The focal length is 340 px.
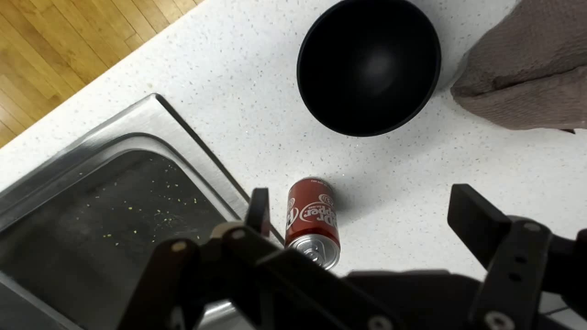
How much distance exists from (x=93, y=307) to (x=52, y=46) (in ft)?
3.39

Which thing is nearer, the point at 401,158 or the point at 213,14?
the point at 213,14

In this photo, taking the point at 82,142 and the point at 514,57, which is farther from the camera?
the point at 82,142

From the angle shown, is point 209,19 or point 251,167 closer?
point 209,19

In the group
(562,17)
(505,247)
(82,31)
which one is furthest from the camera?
(82,31)

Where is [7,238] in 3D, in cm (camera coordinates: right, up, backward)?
(-45.0, -11.4, -52.5)

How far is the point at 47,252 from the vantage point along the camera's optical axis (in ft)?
1.88

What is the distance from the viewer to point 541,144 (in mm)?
382

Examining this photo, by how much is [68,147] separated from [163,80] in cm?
14.3

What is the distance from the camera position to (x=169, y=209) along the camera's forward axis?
0.58 metres

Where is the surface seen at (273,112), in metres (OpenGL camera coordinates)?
(-0.025, 0.058, -0.372)

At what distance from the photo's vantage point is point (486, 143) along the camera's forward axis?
383 mm

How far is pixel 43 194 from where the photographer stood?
0.42 metres

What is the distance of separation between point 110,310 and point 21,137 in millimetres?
431

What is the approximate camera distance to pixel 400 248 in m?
0.47

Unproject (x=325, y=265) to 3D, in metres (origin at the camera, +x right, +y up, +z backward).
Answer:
(0.030, -0.103, -0.347)

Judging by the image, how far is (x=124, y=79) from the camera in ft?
1.17

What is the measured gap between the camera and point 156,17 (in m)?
1.17

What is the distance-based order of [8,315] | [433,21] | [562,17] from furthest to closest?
[8,315] → [433,21] → [562,17]

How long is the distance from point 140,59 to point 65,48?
1156mm

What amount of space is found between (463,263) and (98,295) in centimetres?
65.3

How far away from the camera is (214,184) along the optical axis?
16.60 inches

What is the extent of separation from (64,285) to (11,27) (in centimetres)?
109.0
